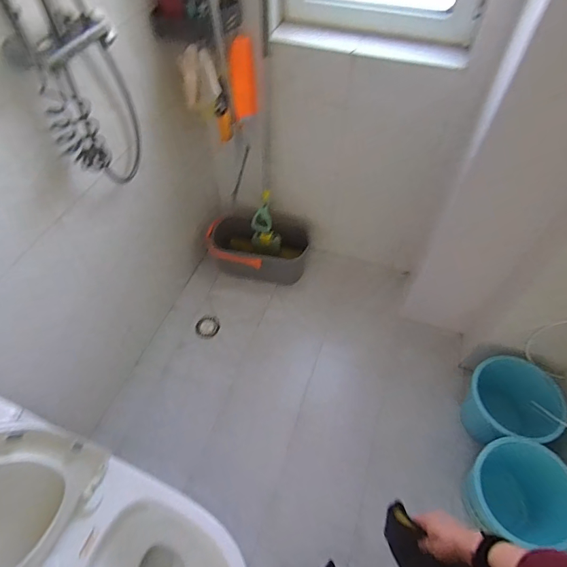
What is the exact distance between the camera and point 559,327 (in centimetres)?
118.0

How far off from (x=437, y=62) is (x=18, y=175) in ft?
3.90

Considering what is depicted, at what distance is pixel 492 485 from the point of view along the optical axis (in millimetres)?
1103

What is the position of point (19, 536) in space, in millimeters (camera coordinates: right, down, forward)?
(-582, 558, 845)

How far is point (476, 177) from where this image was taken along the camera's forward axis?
1276 millimetres

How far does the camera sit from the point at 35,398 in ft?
3.57

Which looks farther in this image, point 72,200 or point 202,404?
point 202,404

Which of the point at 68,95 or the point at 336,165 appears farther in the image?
the point at 336,165

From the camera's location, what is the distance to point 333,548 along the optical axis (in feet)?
3.92

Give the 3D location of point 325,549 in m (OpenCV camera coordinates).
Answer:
(0.132, 0.825, 1.188)

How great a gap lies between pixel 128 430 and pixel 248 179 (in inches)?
40.66

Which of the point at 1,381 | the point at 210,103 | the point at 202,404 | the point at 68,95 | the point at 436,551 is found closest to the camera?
the point at 436,551

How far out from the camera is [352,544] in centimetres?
120.0

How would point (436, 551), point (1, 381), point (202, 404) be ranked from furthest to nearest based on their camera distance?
1. point (202, 404)
2. point (1, 381)
3. point (436, 551)

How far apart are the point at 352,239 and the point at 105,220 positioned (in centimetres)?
99.5

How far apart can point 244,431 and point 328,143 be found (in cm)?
115.6

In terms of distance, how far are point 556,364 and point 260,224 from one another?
1173 millimetres

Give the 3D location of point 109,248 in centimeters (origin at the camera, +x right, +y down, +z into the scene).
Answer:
(-57.2, -11.5, 125.6)

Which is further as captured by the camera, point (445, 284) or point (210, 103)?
point (445, 284)

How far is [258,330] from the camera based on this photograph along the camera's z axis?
5.271 feet

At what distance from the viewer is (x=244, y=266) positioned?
5.553 ft

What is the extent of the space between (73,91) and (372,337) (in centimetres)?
132.1

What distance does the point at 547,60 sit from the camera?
3.189ft
